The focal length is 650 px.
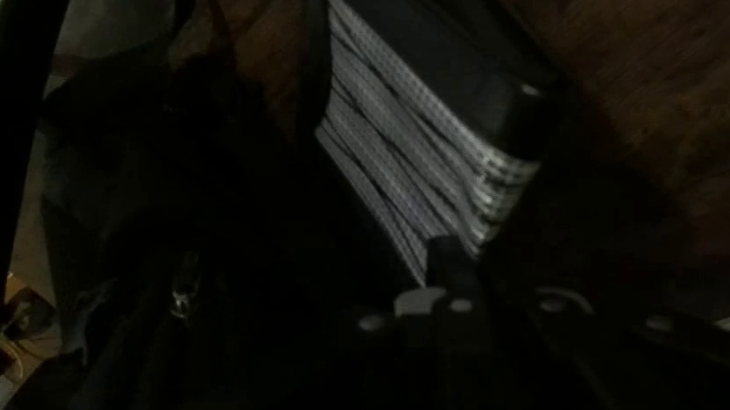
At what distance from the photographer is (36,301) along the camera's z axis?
85.13 inches

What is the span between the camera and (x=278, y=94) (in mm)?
339

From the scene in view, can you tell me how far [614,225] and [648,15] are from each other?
10.1 cm

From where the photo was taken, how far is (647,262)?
31.2 centimetres

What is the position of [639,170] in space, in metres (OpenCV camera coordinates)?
(0.121, -0.015, 0.287)

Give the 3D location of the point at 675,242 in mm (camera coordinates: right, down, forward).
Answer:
(144, 18, 301)

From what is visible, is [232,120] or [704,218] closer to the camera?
[704,218]

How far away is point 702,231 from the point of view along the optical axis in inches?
11.51

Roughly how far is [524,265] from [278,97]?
158 millimetres

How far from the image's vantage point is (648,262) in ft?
1.025

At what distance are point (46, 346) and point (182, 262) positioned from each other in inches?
95.27

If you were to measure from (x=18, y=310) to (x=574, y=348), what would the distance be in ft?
8.174

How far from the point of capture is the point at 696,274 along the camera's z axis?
1.004ft

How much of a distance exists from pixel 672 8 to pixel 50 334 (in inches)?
95.18

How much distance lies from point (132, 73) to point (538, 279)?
24.3cm

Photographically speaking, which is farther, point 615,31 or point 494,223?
point 615,31

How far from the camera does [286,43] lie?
319mm

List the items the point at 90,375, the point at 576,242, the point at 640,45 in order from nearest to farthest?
the point at 90,375 < the point at 640,45 < the point at 576,242

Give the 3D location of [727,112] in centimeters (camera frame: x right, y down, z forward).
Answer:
(14.3, -3.6, 25.9)

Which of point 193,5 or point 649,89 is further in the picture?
point 193,5

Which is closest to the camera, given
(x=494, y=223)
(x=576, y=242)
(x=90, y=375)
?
(x=494, y=223)

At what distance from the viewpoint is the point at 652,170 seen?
0.285 meters

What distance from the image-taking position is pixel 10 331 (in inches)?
91.37
